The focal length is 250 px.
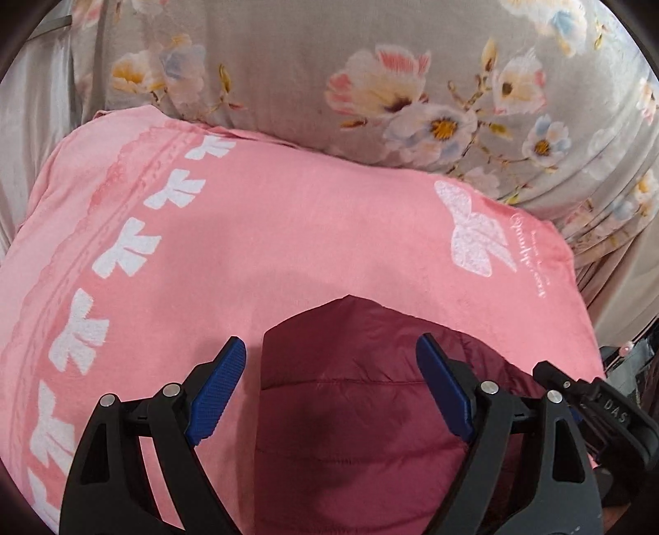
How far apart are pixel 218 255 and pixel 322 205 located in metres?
0.198

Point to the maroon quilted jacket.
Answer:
[354, 412]

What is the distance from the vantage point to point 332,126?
0.472 meters

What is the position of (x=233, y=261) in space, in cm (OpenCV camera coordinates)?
(-13.1, -0.6, 32.7)

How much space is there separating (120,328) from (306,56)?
0.505 m

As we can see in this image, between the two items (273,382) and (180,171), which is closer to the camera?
(273,382)

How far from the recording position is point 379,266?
1.235ft

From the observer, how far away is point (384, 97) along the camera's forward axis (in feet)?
1.283

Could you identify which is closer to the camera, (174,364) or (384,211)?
(174,364)

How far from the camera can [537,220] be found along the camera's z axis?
580mm

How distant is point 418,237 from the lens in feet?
1.415

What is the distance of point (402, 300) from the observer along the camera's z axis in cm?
34.6

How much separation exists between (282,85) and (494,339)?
58.9cm

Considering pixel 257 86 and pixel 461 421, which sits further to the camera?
pixel 257 86

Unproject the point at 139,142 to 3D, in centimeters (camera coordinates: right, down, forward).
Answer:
(-39.5, -25.9, 36.4)

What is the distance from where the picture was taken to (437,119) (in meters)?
0.428

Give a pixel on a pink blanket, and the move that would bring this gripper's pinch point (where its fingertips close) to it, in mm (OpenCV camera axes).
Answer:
(288, 231), offset (-63, -90, 252)

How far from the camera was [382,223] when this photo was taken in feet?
1.418

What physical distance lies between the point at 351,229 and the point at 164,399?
0.375 m

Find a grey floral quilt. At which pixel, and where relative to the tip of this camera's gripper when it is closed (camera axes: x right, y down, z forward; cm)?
[371,62], offset (7.2, -39.0, 19.7)
